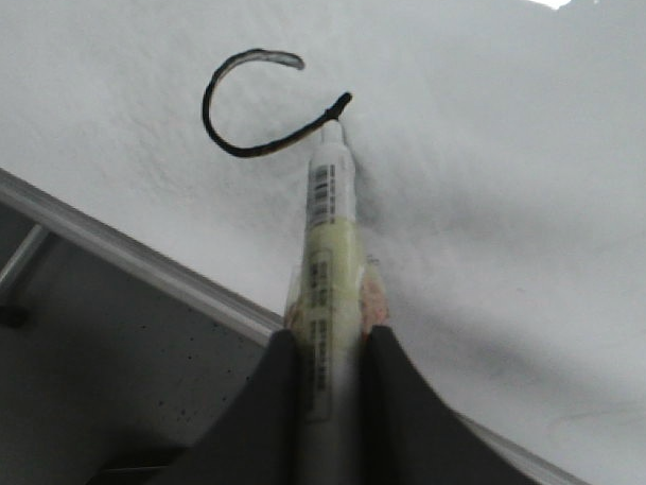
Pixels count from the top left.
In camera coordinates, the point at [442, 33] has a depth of 6 inches.
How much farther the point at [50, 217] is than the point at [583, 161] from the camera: 5 inches.
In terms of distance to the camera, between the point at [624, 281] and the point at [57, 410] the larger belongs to the point at [57, 410].
